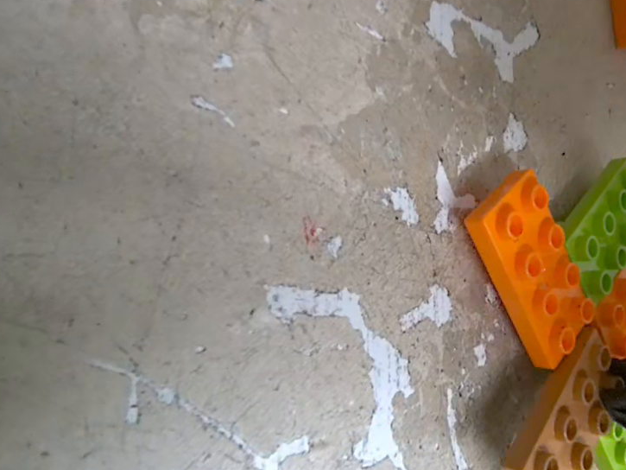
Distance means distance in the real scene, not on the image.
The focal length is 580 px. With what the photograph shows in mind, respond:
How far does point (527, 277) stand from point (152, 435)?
0.388 ft

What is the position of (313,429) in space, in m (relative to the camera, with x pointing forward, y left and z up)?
(0.170, -0.002, -0.052)

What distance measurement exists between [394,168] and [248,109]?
4.9 centimetres

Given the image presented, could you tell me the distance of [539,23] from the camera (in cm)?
23.0

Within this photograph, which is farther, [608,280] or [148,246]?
[608,280]

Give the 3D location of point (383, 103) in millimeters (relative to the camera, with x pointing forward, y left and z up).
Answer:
(188, -24, 39)

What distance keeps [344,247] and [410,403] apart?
0.054 metres

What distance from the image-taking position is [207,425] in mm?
156

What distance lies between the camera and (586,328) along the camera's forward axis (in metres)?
0.202

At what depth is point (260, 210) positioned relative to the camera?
0.543ft

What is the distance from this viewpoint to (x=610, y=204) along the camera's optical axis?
0.220 m

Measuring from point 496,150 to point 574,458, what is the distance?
0.111 m

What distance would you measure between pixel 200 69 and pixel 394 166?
62 mm

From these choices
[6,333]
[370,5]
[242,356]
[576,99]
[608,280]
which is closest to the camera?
[6,333]

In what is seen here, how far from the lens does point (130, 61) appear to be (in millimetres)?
152

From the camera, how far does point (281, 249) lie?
168 mm

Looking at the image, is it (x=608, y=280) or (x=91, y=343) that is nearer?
(x=91, y=343)

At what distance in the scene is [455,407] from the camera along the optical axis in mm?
197

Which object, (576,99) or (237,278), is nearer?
(237,278)

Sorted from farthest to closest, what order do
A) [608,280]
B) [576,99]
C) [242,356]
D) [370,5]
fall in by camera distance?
1. [576,99]
2. [608,280]
3. [370,5]
4. [242,356]

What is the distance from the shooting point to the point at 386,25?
189 mm

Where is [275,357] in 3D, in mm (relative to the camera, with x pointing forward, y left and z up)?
(166, 8, -31)

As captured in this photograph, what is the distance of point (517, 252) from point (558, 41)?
102mm
